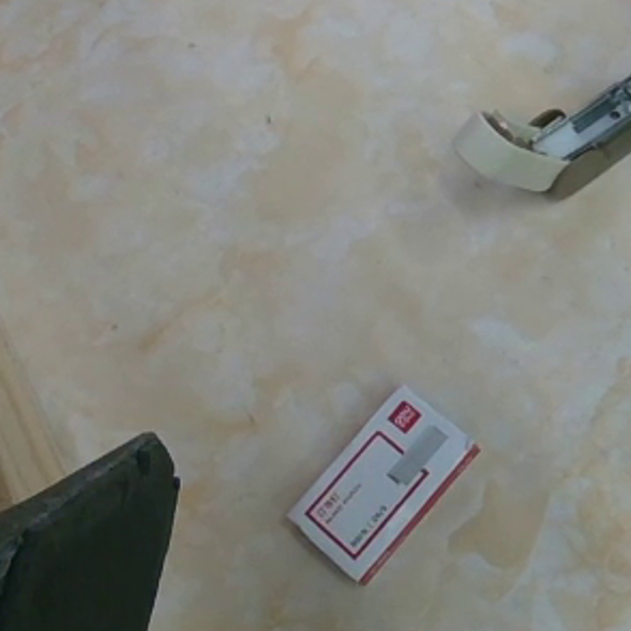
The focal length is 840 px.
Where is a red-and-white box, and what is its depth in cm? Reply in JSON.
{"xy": [406, 458], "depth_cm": 31.9}
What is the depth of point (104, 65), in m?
0.407
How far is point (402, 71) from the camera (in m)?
0.382
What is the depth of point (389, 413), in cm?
32.5
